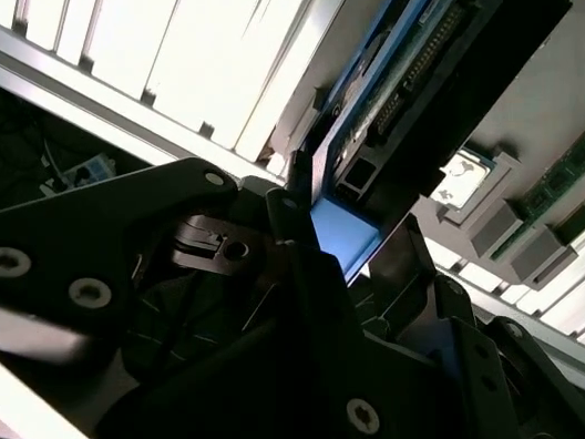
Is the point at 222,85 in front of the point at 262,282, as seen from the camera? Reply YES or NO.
NO.
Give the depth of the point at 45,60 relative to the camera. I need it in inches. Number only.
10
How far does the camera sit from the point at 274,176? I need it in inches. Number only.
11
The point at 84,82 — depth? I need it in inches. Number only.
11
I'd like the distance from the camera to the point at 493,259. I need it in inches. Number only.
11
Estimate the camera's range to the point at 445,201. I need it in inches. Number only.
10
